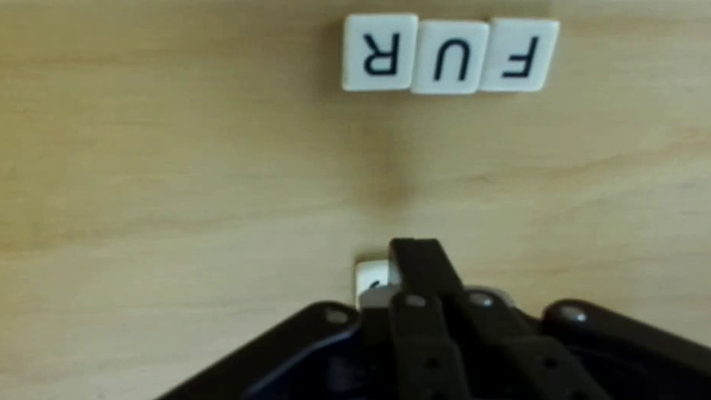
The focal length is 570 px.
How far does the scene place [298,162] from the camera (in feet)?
0.537

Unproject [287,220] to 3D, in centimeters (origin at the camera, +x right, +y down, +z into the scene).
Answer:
(-2.1, 0.6, 17.3)

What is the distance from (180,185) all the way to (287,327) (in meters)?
0.066

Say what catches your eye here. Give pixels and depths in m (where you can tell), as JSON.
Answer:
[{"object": "table", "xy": [51, 187], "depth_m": 0.154}, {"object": "tile", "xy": [372, 276]}]

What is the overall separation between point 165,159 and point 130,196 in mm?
16

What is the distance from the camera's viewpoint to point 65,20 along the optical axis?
13.2cm

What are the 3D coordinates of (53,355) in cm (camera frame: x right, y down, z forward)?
(-10.4, 5.3, 18.7)

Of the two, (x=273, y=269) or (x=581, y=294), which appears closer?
(x=273, y=269)

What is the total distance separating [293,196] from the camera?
16.9cm

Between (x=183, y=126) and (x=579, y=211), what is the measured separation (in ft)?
0.425

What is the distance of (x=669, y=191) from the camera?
195 millimetres

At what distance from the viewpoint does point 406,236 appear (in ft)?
0.606

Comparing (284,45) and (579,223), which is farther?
(579,223)

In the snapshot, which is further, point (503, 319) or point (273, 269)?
point (273, 269)

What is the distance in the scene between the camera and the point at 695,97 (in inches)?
6.96

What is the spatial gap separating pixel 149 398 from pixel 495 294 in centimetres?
14.0

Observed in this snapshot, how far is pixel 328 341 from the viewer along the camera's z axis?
0.111 meters

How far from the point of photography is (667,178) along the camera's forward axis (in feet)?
0.628
